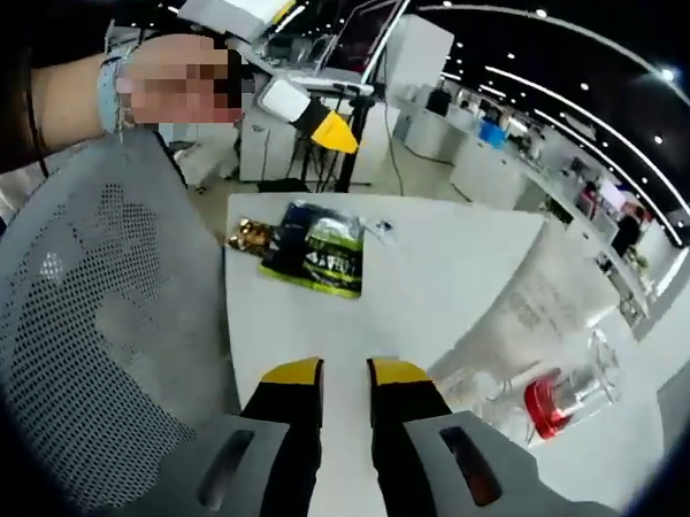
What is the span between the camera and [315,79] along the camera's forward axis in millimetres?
315

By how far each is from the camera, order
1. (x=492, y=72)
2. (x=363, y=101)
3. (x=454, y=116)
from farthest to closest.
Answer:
(x=492, y=72), (x=454, y=116), (x=363, y=101)

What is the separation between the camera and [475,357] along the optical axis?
12.7cm

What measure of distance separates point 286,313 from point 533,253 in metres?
0.22

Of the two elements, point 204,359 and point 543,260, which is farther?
point 204,359

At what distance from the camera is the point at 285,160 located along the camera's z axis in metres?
1.65

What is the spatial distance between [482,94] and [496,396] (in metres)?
6.00

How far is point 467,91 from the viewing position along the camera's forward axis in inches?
149.32

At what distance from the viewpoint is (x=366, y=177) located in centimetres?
206.5

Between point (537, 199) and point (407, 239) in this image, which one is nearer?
point (407, 239)

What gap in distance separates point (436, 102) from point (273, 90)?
3.63 m

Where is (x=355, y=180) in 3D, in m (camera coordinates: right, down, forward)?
(0.095, -0.679, 2.054)

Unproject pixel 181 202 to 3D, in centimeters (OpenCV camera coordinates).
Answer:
(-16.7, -5.6, 20.2)

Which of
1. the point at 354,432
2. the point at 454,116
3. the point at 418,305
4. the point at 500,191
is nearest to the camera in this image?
the point at 354,432

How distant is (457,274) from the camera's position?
1.128ft

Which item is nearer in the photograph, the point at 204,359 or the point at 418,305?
the point at 204,359

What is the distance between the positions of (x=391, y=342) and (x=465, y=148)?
9.693 feet

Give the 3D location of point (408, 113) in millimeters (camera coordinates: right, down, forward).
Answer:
(983, -2238, 3175)

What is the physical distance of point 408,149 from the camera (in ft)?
10.83

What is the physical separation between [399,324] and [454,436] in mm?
208

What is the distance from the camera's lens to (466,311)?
291mm

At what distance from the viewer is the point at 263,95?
0.405 feet

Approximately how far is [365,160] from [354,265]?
1844 millimetres
